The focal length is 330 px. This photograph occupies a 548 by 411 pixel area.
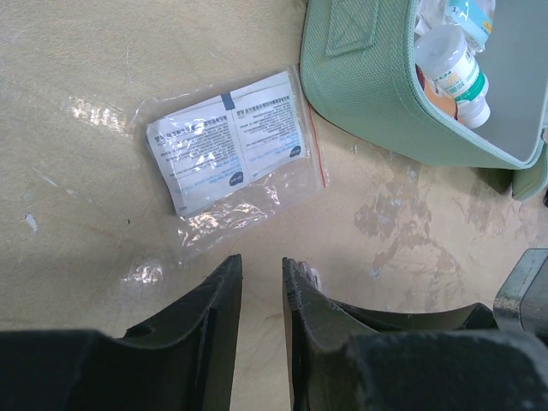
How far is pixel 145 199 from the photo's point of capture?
17.3cm

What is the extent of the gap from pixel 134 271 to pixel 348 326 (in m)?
0.135

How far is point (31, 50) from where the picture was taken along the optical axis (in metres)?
0.137

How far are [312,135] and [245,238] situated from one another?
87mm

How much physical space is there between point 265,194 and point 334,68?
3.47 inches

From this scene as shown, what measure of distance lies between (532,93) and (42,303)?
1.302ft

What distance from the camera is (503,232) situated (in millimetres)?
490

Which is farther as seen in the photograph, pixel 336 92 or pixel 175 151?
pixel 336 92

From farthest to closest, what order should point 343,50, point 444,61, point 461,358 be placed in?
point 444,61
point 343,50
point 461,358

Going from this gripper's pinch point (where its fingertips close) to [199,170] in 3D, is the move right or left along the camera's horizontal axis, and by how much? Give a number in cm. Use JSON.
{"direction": "left", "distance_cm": 3.4}

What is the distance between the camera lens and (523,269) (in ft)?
0.410

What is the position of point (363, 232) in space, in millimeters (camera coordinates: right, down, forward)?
(72, 21, 288)

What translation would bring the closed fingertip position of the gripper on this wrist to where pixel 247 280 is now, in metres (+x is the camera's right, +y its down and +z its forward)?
(-0.013, 0.023, 0.071)

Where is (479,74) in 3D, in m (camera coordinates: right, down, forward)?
(0.165, -0.110, 0.272)

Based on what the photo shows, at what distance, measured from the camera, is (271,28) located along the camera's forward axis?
0.207m

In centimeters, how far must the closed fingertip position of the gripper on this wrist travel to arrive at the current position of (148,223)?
6.8

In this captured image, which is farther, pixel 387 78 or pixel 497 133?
pixel 497 133

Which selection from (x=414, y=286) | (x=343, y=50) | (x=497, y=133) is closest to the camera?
(x=343, y=50)

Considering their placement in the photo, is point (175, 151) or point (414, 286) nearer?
point (175, 151)

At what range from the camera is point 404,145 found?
10.12 inches

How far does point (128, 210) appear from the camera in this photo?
0.169 metres

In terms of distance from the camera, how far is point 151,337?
64mm

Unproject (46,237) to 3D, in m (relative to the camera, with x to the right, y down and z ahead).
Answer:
(-0.105, 0.013, 0.148)

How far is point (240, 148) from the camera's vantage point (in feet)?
0.634

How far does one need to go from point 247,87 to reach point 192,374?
0.164 m

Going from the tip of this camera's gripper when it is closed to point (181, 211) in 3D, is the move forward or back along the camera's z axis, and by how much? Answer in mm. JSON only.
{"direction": "forward", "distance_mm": 27}

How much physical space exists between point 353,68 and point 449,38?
0.124 metres
